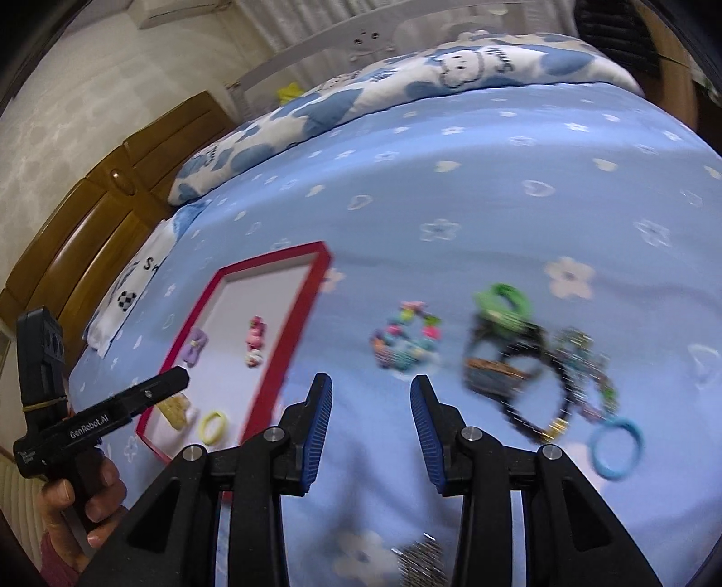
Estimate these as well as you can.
(1) Report the depth value at the spot at pixel (391,412). [centimeters] Tell me briefly.
Solution: About 18.0cm.
(2) Which is the far one, the spot at pixel (170,196) or the spot at pixel (508,429)? Tell me briefly.
Solution: The spot at pixel (170,196), it's more distant.
(3) The spot at pixel (173,208) or the spot at pixel (388,184), farther from camera? Tell me briefly.
Solution: My answer is the spot at pixel (173,208).
